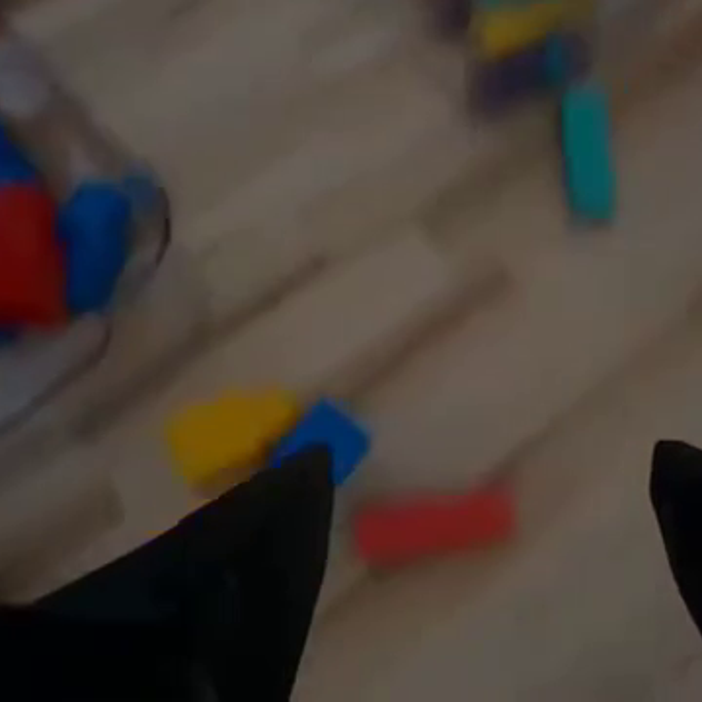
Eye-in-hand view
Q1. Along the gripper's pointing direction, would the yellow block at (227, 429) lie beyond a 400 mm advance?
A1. No.

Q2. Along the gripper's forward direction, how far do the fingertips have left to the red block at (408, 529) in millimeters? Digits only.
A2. 160

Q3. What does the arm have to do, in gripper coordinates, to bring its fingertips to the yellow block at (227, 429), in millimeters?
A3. left by 108; down by 74; forward by 163

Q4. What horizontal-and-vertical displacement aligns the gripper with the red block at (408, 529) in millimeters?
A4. left by 26; down by 126

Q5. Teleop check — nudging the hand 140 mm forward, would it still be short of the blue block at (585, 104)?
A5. Yes.

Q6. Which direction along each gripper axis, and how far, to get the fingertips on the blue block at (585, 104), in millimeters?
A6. right by 73; up by 69; forward by 298

